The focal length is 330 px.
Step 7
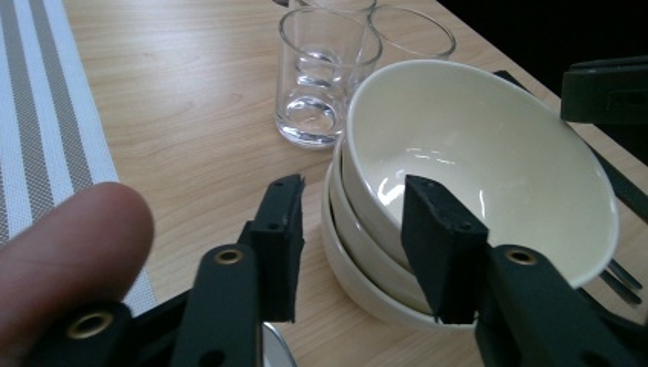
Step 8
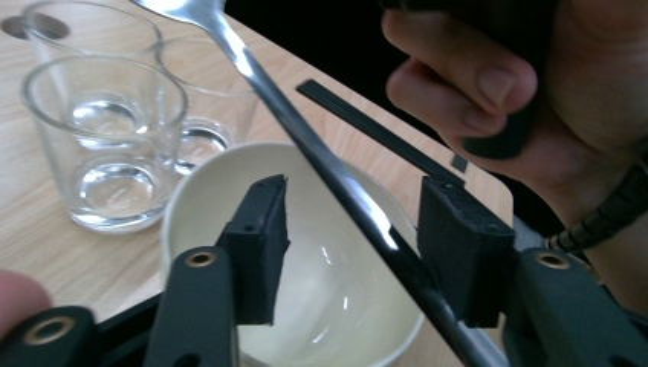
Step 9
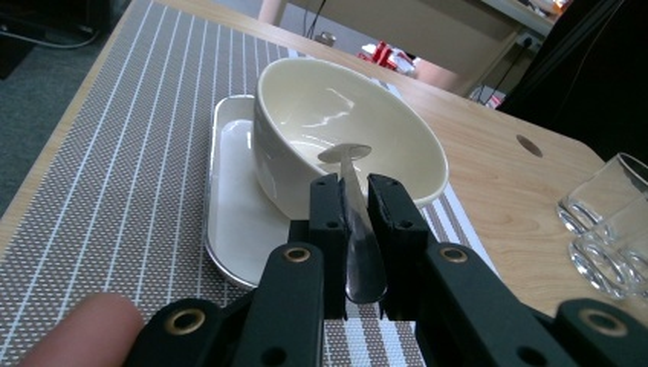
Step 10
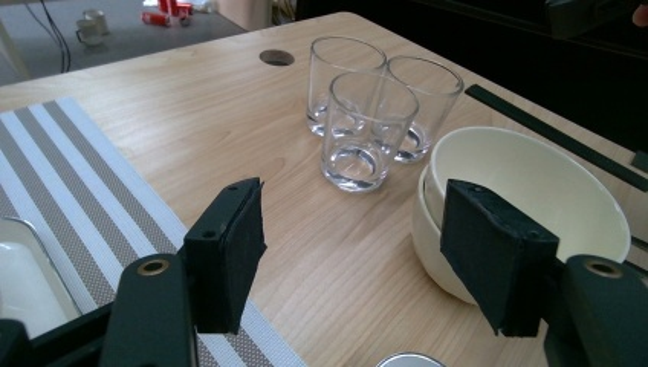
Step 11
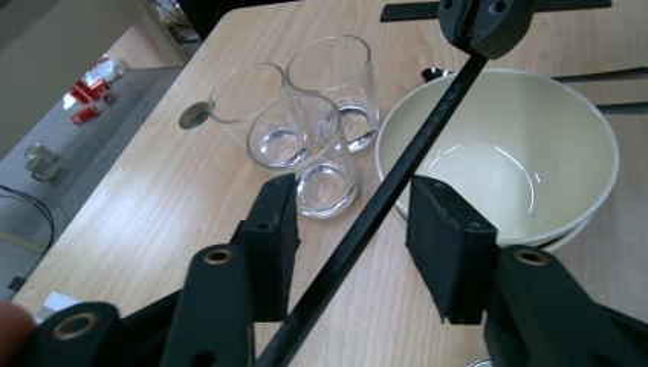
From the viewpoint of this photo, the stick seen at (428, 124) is 10.4 centimetres away.
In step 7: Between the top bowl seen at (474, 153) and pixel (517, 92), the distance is 4.1 centimetres.
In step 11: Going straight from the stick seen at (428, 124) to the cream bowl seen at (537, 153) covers 15.3 centimetres.
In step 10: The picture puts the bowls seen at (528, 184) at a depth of 25.2 centimetres.
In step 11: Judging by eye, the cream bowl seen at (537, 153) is 21.5 centimetres from the camera.
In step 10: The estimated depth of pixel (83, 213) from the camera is 24.6 centimetres.
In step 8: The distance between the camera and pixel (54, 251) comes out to 18.9 centimetres.
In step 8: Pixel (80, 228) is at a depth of 20.3 centimetres.
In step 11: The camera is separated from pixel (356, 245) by 9.0 centimetres.
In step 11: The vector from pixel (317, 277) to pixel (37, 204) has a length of 200.7 centimetres.
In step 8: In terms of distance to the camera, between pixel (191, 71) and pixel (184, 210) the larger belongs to pixel (191, 71).
